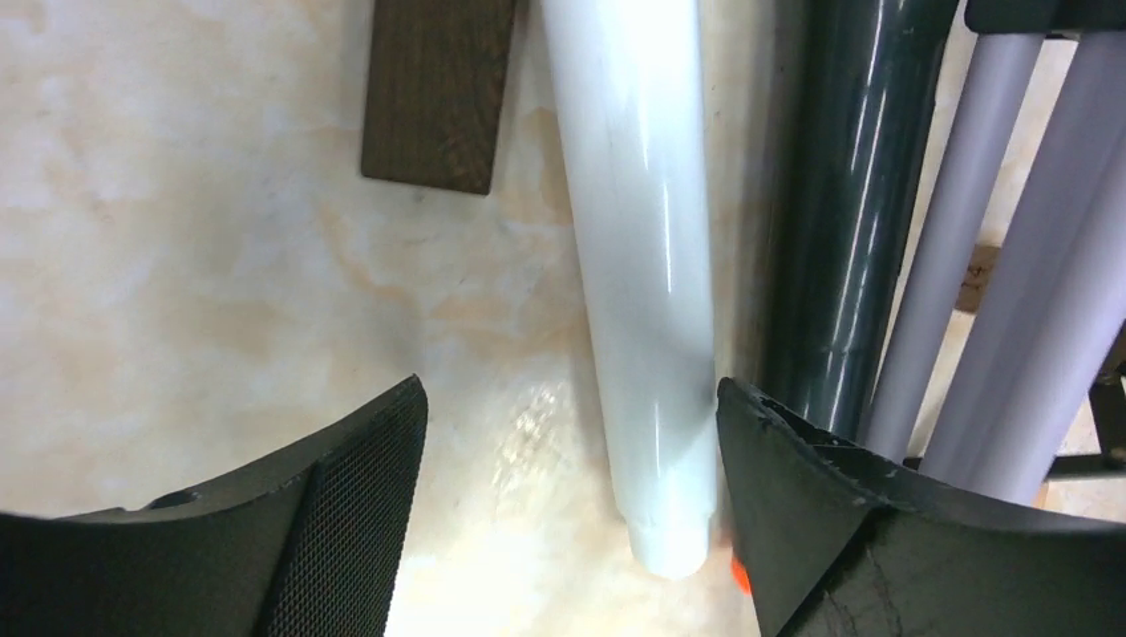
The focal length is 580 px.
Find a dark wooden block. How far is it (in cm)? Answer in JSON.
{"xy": [440, 40], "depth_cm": 12.3}
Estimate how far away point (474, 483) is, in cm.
17.1
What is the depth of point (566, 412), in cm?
17.5
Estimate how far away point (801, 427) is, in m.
0.108
